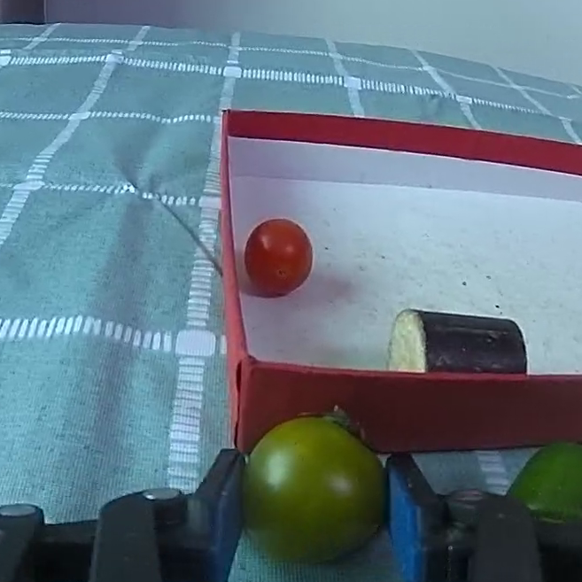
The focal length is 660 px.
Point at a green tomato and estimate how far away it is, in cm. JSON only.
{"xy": [313, 499], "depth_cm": 13.2}
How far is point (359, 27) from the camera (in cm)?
110.5
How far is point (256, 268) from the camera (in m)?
0.23
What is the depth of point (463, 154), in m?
0.34
